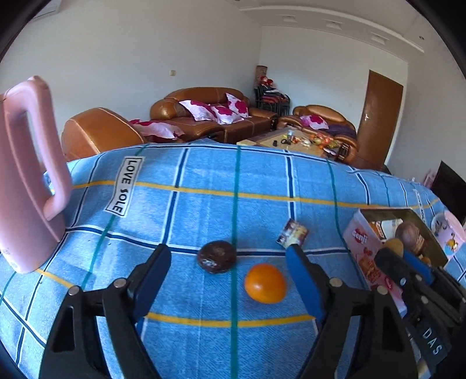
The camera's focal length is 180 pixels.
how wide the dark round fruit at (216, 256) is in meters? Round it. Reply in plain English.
Close to 0.04 metres.

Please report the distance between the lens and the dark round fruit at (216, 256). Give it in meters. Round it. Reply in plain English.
Close to 0.16 metres.

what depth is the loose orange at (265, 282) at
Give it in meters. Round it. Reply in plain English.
The loose orange at (265, 282) sits about 0.14 metres away.

